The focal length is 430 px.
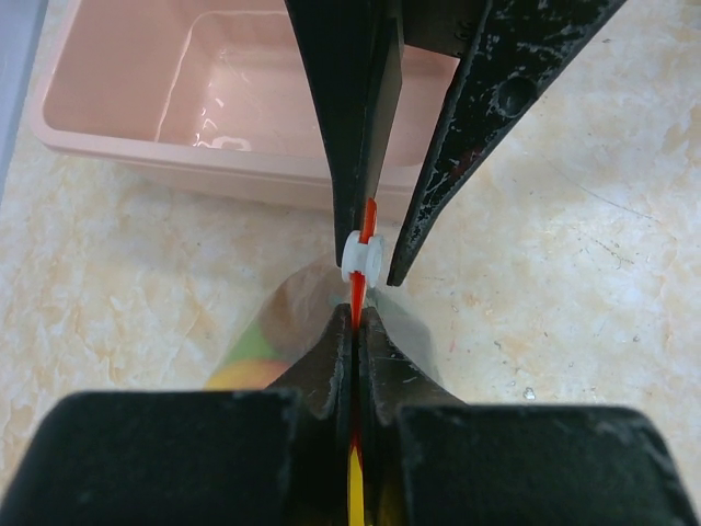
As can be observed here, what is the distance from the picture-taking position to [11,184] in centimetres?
46.4

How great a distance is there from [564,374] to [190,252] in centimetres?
34.0

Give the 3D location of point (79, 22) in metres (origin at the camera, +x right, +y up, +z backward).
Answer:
(-0.199, 0.173, -0.304)

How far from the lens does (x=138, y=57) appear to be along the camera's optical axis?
14.11 inches

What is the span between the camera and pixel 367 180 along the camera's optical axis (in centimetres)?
12.2

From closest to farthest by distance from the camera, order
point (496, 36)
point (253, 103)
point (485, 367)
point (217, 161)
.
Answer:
point (496, 36) → point (217, 161) → point (485, 367) → point (253, 103)

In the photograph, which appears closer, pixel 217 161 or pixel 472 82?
pixel 472 82

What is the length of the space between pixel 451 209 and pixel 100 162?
0.367m

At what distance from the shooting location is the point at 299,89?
42.3cm

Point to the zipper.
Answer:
[359, 294]

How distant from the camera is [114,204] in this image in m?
0.433

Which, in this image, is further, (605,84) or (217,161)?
(605,84)

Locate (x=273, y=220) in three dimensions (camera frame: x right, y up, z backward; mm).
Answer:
(-77, 40, -397)

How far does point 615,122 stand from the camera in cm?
35.9

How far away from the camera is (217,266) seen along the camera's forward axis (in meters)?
0.397

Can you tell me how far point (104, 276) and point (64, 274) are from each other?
1.88 inches

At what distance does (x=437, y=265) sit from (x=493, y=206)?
0.069 metres

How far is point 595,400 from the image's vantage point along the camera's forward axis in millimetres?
315
